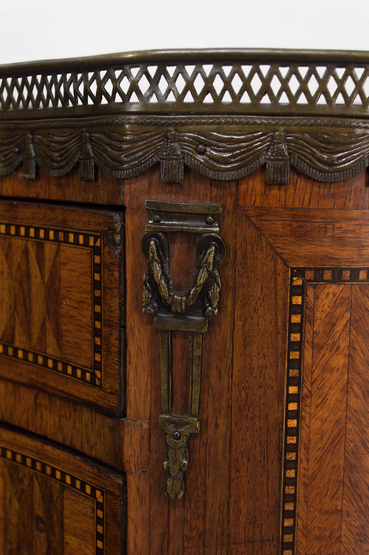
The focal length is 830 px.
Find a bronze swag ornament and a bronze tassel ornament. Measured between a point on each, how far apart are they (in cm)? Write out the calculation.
Bronze swag ornament: pixel (181, 313), depth ≈ 46.4 cm
Bronze tassel ornament: pixel (278, 161), depth ≈ 44.3 cm
Gap across the image ≈ 9.7 cm
Depth gap = 46.4 - 44.3 = 2.1 cm
Distance = √(gap across the image² + depth gap²) = √(9.7² + 2.1²) = 9.9 cm
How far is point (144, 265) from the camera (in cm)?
46.9
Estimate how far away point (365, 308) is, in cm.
46.3
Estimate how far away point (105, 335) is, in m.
0.485
